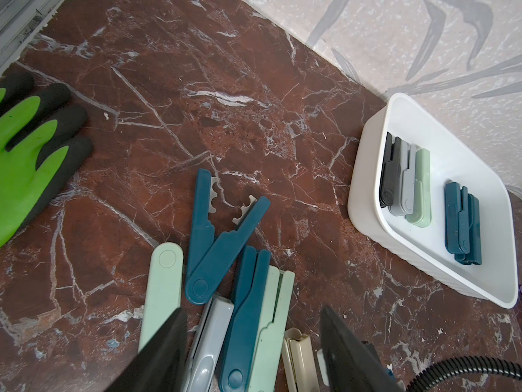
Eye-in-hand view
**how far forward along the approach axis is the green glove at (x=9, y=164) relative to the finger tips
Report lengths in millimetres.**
Looks like 126 mm.

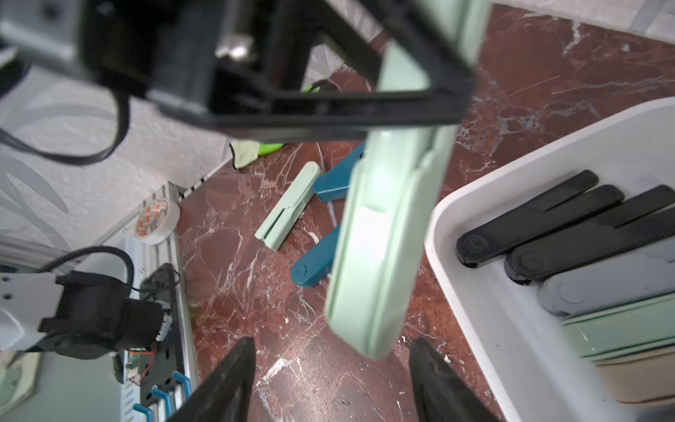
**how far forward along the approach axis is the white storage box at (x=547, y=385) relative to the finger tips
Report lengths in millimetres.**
Looks like 56 mm.

